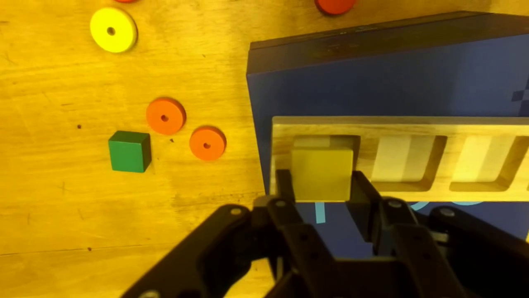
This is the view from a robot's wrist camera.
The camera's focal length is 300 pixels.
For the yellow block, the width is 1.2 inches.
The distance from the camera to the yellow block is 6.2 inches.
